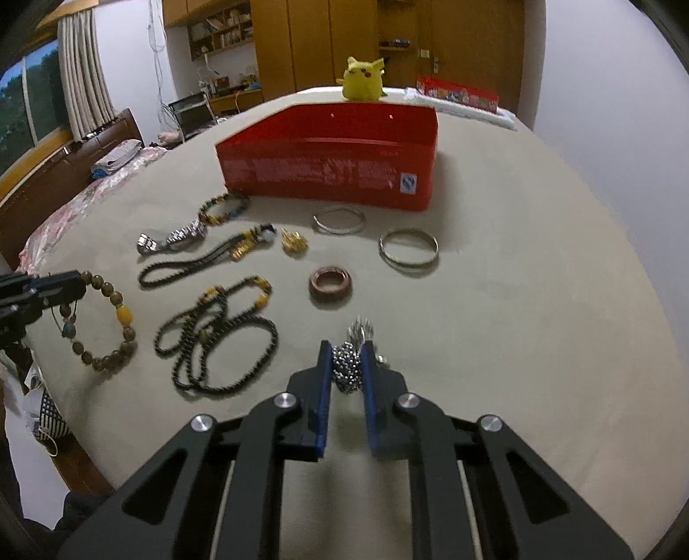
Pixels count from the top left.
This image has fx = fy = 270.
Checking: how far is the point at (x=366, y=366) from my camera right now? Round it.
~10 centimeters.
Checking: how far is the point at (x=525, y=262) from my camera right now? Round it.
~20 centimeters.
Checking: how far is the point at (x=530, y=288) from my camera right now? Round it.
~18 centimeters.
Checking: how far is the point at (x=256, y=162) from my camera right now? Round it.
~26 centimeters.
Checking: how far is the point at (x=442, y=399) from my camera right now? Round it.
~13 centimeters.
Checking: how far is the point at (x=502, y=179) from my camera right now? Round it.
~31 centimeters.
